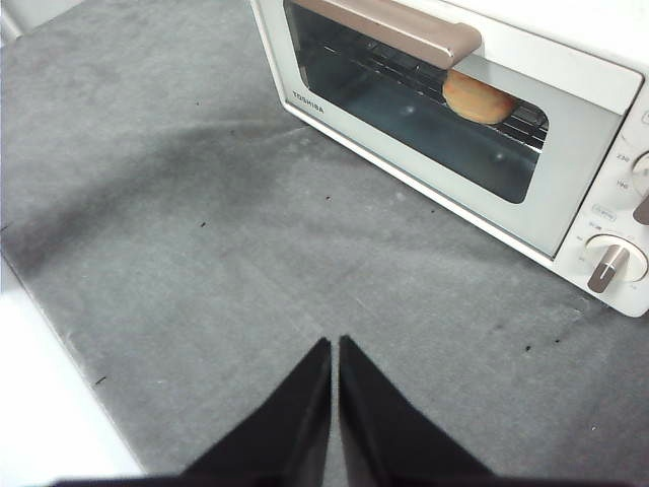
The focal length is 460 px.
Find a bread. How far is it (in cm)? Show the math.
Pixel: (477, 98)
Endpoints: (442, 86), (508, 115)
Span in the image = √((508 - 442)² + (115 - 86)²) = 72 px
Physical span ≈ 5.0 cm
Distance from the camera = focal length × physical span / span in the image = 460 × 5.0 / 72 = 31.9 cm
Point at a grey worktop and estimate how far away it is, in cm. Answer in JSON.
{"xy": [204, 255], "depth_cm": 42.1}
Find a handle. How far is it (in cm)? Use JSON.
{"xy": [406, 28], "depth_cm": 24.9}
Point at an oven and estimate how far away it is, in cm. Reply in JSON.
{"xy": [568, 133], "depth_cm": 24.8}
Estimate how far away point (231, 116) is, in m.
0.52
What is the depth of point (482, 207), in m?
0.36
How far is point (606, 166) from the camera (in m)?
0.24
